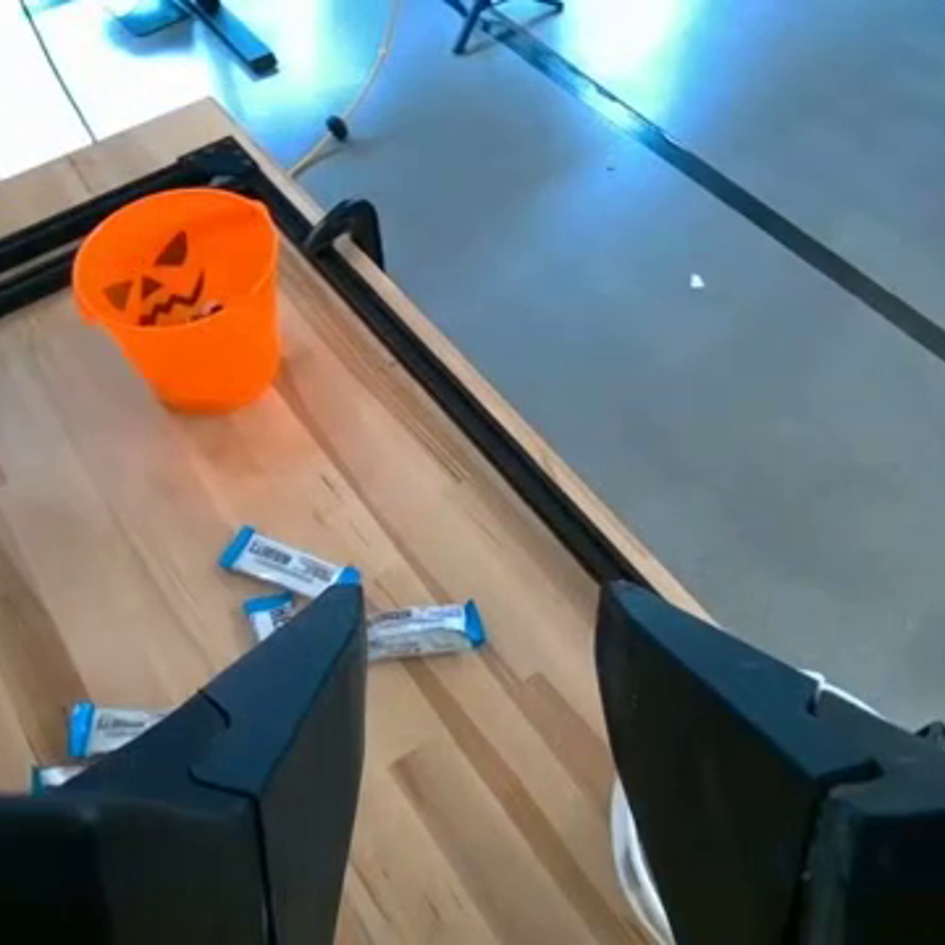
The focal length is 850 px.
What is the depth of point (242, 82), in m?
2.466
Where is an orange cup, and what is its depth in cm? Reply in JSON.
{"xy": [177, 261], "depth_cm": 68.4}
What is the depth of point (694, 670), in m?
0.078
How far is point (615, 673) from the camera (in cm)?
9.8
